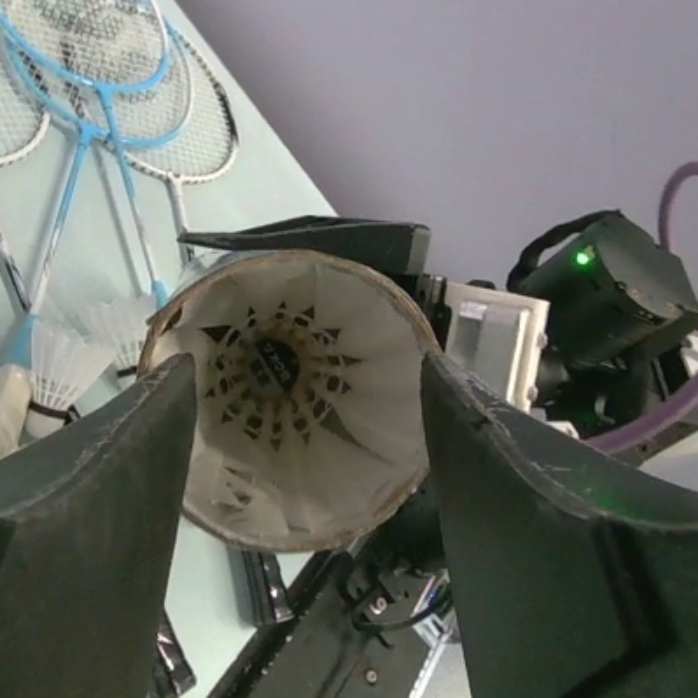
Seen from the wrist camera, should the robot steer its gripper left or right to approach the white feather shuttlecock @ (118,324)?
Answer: Left.
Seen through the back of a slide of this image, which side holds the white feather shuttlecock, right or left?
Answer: Right.
